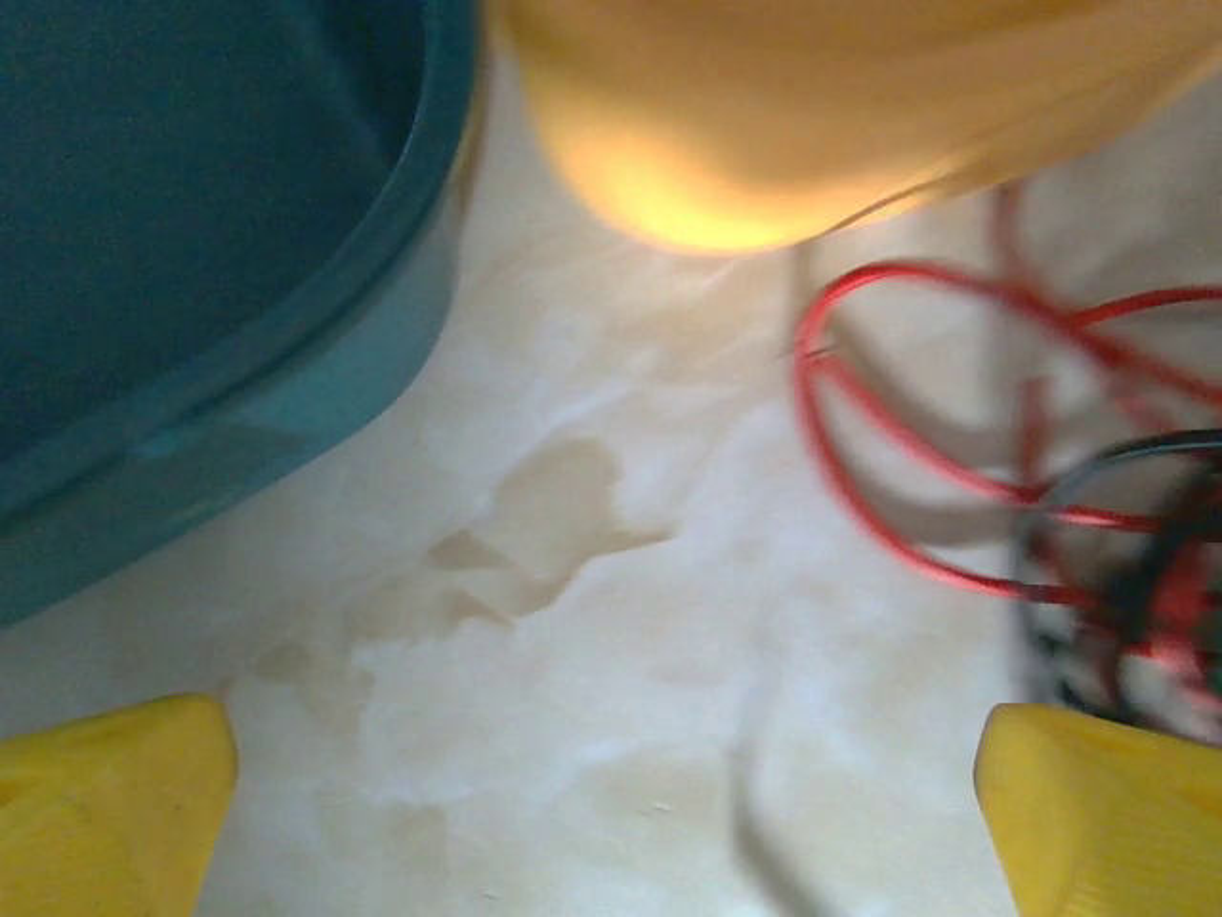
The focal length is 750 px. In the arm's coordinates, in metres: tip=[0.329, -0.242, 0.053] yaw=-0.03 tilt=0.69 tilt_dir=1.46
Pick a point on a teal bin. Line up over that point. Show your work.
Teal bin: at (226, 170)
Where the gripper would land: (588, 710)
Error right in the picture ≈ -0.074 m
Error up in the picture ≈ 0.104 m
Picture right, in the arm's axes = (cos(yaw), sin(yaw)) = (cos(-0.03), sin(-0.03)) = (1.000, -0.030)
Picture up, in the arm's axes = (-sin(yaw), cos(yaw)) = (0.030, 1.000)
Move = error right × picture right + error up × picture up = -0.074 × (1.000, -0.030) + 0.104 × (0.030, 1.000) = (-0.071, 0.106) m
Goal = tip + move = (0.329, -0.242) + (-0.071, 0.106) = (0.258, -0.136) m
Distance to move = √((-0.071)² + 0.106²) = 0.128 m
Lined up to begin with (within 0.02 m)? 0.128 ≥ 0.02, so no
